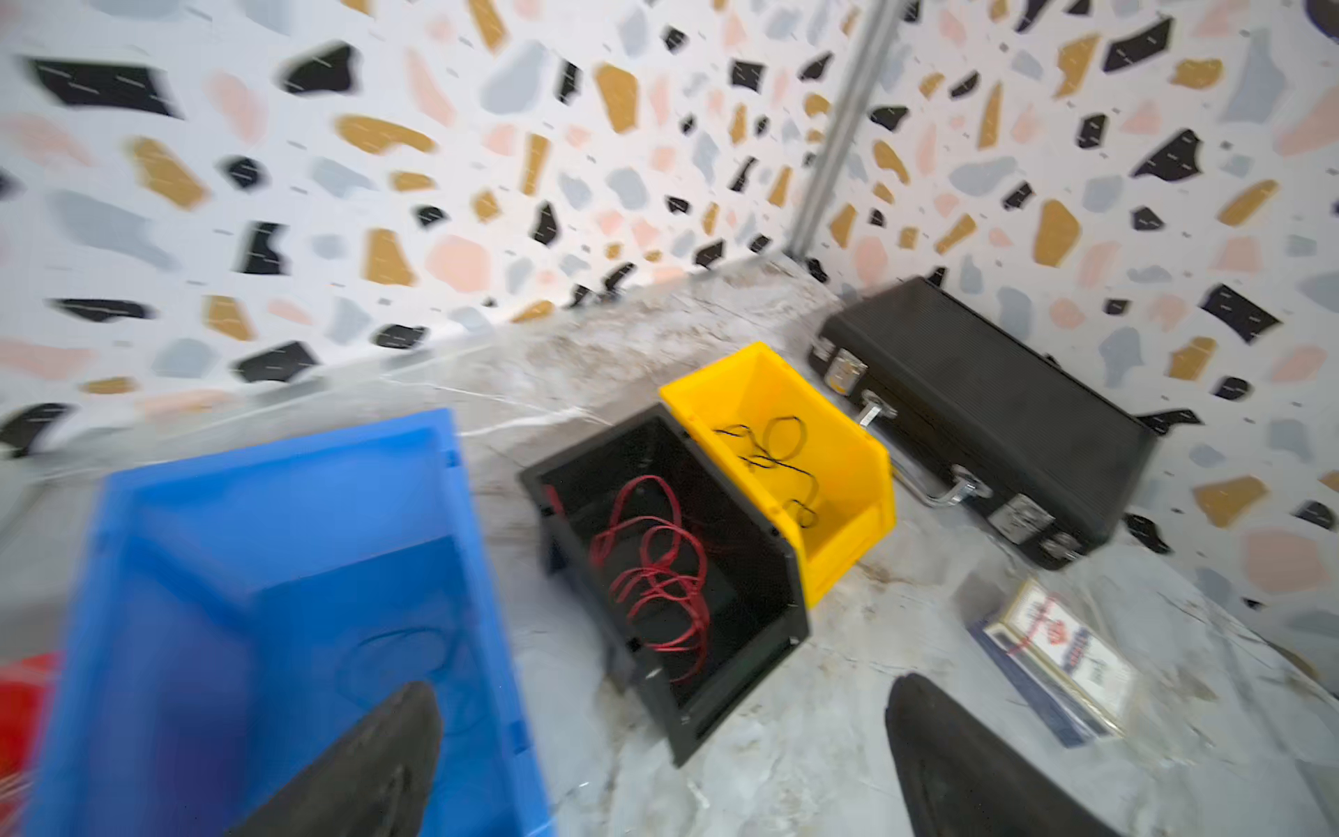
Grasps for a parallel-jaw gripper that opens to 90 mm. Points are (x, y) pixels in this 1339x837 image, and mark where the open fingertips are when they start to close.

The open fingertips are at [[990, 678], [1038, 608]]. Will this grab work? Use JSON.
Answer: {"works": true}

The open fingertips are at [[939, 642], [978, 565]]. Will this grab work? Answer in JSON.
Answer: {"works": false, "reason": "misses"}

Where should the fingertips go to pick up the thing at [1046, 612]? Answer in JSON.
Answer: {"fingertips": [[967, 639], [1011, 593]]}

